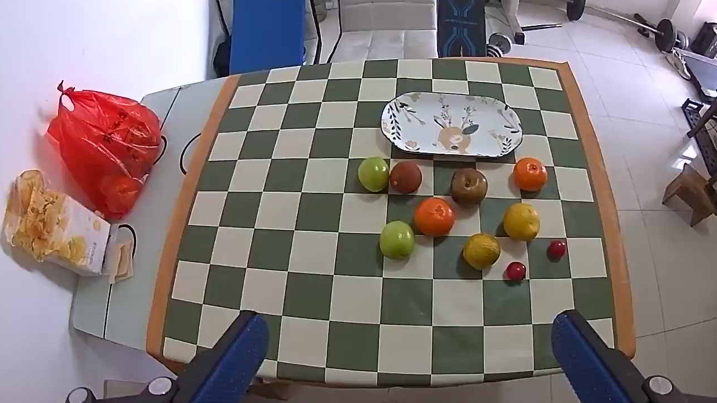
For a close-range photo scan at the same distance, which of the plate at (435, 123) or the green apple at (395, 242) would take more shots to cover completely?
the plate
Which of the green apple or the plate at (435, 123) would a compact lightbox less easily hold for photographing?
the plate
